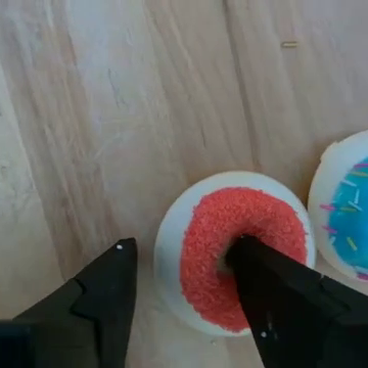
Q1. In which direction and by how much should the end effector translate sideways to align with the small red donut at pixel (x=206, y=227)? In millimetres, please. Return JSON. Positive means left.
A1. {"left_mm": -5}

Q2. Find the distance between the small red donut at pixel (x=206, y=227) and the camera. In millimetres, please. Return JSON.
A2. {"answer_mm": 90}

